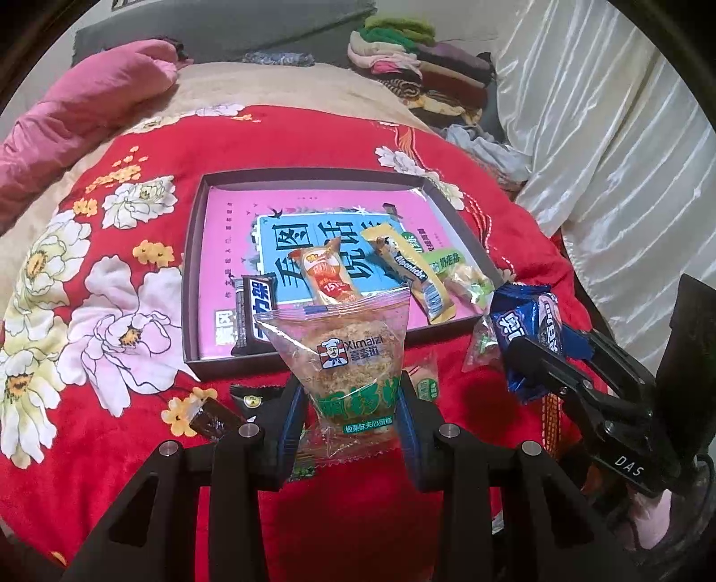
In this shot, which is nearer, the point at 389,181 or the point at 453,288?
the point at 453,288

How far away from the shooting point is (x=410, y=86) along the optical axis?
118.7 cm

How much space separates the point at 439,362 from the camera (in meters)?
0.225

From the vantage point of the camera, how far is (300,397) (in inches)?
3.82

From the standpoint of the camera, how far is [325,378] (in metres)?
0.094

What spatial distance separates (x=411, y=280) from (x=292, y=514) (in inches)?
8.56

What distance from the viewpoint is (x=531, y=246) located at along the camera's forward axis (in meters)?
0.373

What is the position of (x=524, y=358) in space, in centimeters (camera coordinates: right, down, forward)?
(9.0, 2.7, 12.3)

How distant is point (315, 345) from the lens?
9.5cm

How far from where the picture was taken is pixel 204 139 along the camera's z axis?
0.350 meters

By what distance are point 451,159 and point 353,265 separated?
44.4 cm

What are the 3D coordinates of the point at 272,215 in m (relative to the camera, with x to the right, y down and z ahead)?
(-0.088, -0.100, 0.281)

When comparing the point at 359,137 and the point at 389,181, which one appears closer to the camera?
the point at 389,181

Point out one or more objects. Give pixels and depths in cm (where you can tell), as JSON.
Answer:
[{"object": "shallow box", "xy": [190, 286], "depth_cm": 19.4}, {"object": "clear Ximaizi cake packet", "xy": [345, 354]}, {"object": "red floral bedspread", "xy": [112, 277]}]

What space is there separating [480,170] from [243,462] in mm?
666

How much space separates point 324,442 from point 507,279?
13.33 inches

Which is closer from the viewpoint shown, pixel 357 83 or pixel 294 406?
pixel 294 406

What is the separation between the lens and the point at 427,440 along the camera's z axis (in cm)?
7.5
